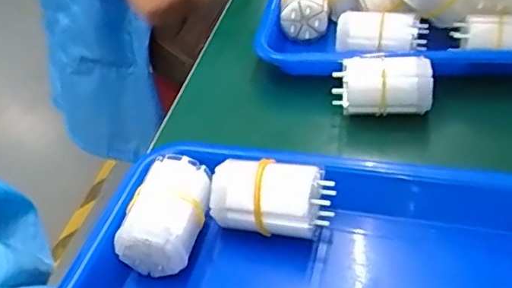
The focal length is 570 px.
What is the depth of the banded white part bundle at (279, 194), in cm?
31.9
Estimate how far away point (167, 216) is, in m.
0.298
